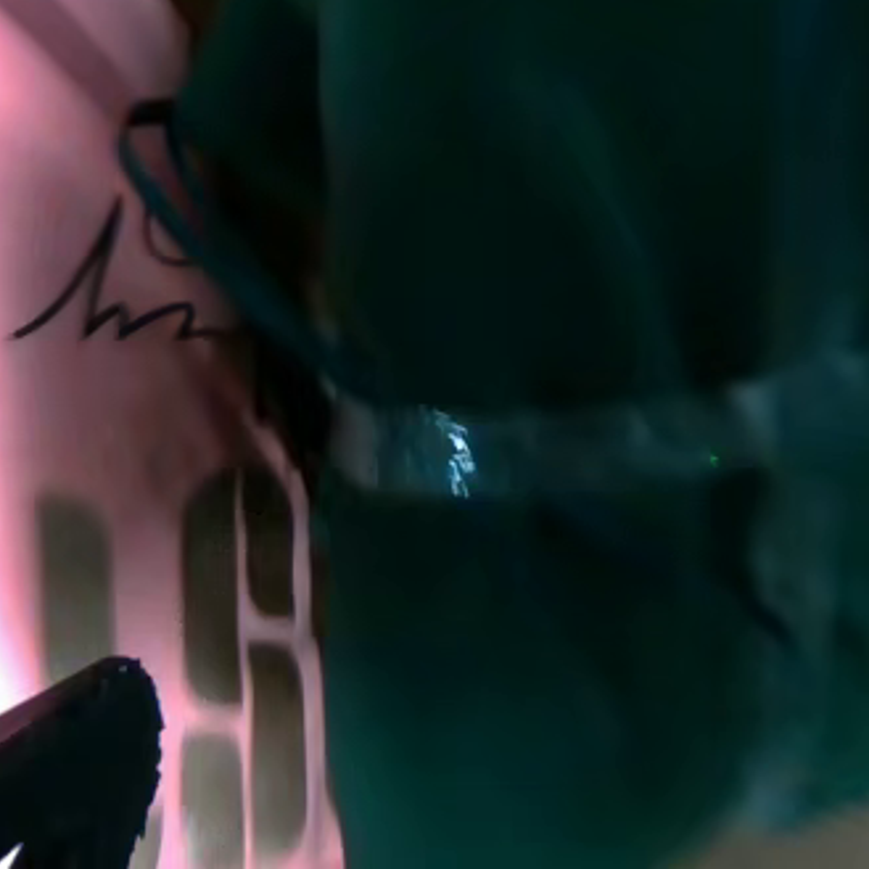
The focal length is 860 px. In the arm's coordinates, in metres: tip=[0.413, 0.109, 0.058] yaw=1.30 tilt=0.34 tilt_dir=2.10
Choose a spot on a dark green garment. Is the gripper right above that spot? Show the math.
Dark green garment: at (703, 151)
Going straight down, the gripper lands at: (507, 620)
Offset right in the picture ~ 0.025 m
Offset up in the picture ~ 0.060 m
Picture right, in the arm's axes = (cos(yaw), sin(yaw)) = (cos(1.30), sin(1.30)) = (0.267, 0.964)
Picture up, in the arm's axes = (-sin(yaw), cos(yaw)) = (-0.964, 0.267)
Move = offset right * picture right + offset up * picture up = 0.025 * (0.267, 0.964) + 0.060 * (-0.964, 0.267) = (-0.051, 0.040) m
Target = tip + move = (0.413, 0.109) + (-0.051, 0.040) = (0.362, 0.149) m
Distance to move = sqrt((-0.051)**2 + 0.040**2) = 0.065 m
Lined up (within 0.02 m)? 0.065 >= 0.02, so no
